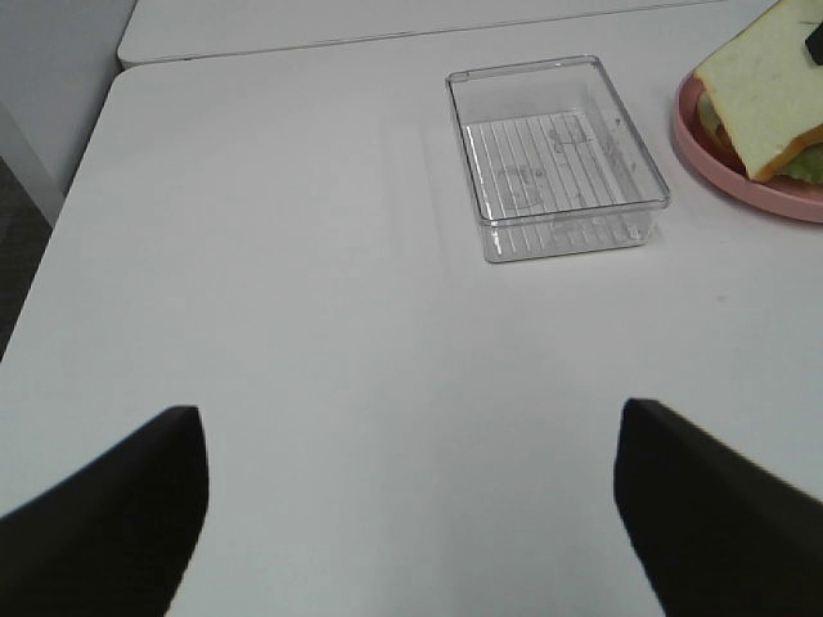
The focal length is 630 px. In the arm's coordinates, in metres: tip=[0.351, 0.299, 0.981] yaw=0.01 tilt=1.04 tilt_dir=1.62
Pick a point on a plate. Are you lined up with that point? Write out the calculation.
Plate: at (790, 198)
Where the gripper would land, going straight down: below the image
Offset right in the image ≈ 0.266 m
Offset up in the image ≈ 0.283 m
Image right, in the arm's axes = (cos(yaw), sin(yaw)) = (cos(0.01), sin(0.01)) = (1.000, 0.010)
Image up, in the arm's axes = (-sin(yaw), cos(yaw)) = (-0.010, 1.000)
Move = offset right × image right + offset up × image up = 0.266 × (1.000, 0.010) + 0.283 × (-0.010, 1.000) = (0.263, 0.286) m
New position = tip + move = (0.351, 0.299) + (0.263, 0.286) = (0.614, 0.585) m
Distance to move = √(0.263² + 0.286²) = 0.389 m
Lined up (within 0.02 m)? 0.389 ≥ 0.02, so no
